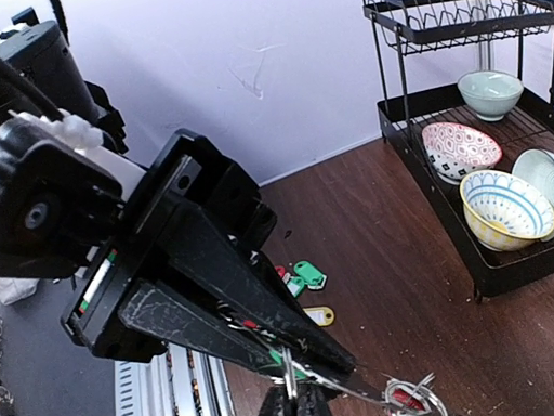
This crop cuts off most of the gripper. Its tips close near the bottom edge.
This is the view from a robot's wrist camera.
**Which way is the green-tagged key @ (x=314, y=277) from the gripper, left or right?**
right

**gripper pushed 80 cm where it points... still short of the green-tagged key @ (x=314, y=277)?**
No.

